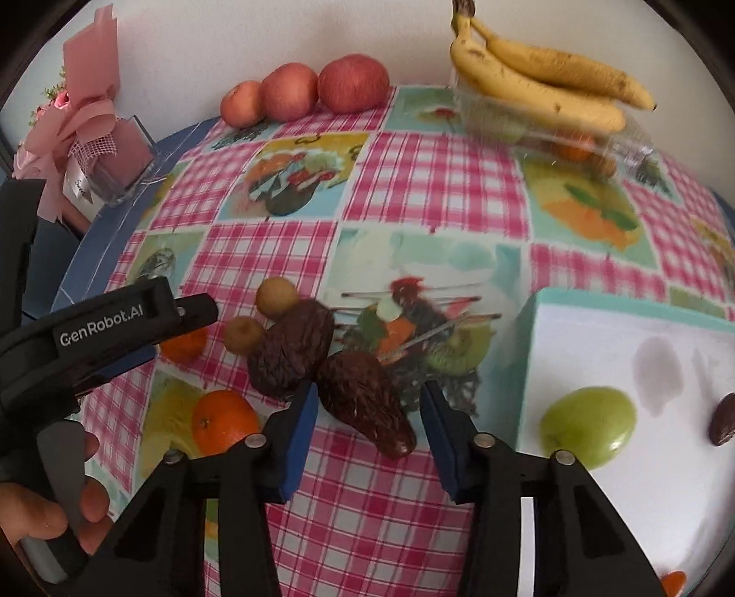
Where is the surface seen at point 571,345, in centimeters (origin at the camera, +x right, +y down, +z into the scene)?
(11.0, 1.6, 12.1)

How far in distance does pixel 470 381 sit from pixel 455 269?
62 mm

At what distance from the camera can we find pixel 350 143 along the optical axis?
21.7cm

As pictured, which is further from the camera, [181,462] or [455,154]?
[455,154]

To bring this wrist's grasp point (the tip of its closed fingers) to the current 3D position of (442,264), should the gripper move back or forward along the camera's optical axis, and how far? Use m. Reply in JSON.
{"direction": "forward", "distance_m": 0.026}

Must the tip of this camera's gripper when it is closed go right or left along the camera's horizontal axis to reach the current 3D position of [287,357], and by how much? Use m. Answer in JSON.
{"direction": "left", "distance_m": 0.037}

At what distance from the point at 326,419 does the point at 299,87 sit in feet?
1.045

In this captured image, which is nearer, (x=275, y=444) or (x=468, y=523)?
(x=275, y=444)

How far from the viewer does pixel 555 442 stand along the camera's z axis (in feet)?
0.284

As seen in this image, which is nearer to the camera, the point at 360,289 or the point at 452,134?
the point at 360,289

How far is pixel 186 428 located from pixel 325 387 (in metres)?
0.114

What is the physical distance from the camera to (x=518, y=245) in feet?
0.486

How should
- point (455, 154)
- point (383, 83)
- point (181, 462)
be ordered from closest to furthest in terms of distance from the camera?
1. point (181, 462)
2. point (455, 154)
3. point (383, 83)

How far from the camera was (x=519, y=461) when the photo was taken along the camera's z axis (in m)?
0.064

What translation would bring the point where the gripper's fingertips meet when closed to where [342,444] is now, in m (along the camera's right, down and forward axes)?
(-0.013, 0.028, 0.002)

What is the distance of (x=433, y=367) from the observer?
5.42 inches

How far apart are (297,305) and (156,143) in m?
0.604

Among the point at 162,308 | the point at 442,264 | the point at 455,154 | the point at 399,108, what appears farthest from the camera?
the point at 399,108

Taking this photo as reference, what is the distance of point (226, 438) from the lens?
11.4cm

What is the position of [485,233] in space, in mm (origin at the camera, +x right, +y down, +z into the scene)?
(72, -49, 155)

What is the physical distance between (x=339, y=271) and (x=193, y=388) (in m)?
0.124

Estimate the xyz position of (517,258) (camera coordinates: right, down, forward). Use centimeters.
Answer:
(8.9, -3.4, 14.6)

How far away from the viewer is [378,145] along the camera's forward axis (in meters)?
0.209

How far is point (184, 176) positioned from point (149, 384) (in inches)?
10.02

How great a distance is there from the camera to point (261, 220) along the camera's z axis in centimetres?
19.8

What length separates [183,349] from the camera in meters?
0.148

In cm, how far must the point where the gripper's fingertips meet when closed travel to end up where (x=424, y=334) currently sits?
4.3
